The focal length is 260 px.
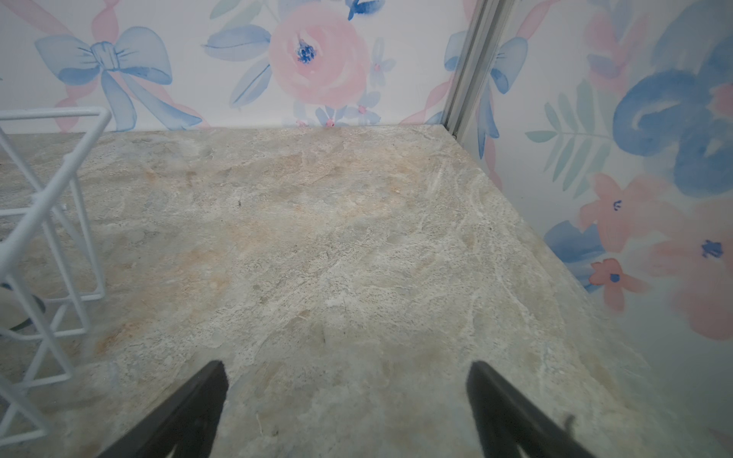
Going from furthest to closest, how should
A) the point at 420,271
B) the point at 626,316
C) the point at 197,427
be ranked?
the point at 626,316 > the point at 420,271 > the point at 197,427

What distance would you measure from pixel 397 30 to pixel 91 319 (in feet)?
1.484

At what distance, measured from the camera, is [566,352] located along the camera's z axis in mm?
189

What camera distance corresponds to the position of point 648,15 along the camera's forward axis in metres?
0.217

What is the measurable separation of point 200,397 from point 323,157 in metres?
0.298

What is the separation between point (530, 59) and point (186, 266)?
0.445 meters

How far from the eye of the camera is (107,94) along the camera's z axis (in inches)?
13.86

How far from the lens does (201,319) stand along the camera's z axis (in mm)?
188

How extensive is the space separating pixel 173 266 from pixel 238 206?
8.0cm

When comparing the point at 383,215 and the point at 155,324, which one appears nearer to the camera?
the point at 155,324

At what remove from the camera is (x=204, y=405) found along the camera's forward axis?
72 millimetres

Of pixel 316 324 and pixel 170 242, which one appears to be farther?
pixel 170 242

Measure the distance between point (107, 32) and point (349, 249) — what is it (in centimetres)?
38.8

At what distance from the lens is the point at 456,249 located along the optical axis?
247 millimetres

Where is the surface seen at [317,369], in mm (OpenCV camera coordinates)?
(-20, 87, 170)

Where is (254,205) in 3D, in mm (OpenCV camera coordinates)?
(-97, -23, 271)

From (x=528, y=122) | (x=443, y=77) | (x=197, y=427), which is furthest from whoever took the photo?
(x=443, y=77)

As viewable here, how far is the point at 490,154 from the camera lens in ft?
1.321

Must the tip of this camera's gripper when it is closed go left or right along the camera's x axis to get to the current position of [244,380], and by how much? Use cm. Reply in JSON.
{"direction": "left", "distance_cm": 6.4}

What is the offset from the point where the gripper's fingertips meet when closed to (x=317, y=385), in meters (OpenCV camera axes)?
(-0.018, 0.043, 0.070)

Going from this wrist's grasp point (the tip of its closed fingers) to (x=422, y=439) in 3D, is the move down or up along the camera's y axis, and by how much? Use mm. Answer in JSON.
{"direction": "down", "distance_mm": 64}

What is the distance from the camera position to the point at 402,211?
0.279 metres

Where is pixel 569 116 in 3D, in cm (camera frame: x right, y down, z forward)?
(24.5, -11.6, 28.3)

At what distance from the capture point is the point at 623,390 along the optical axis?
17.5 centimetres

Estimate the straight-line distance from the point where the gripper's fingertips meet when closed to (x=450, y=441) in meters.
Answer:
0.106

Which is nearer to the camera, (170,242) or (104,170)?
(170,242)

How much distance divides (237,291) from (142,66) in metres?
0.337
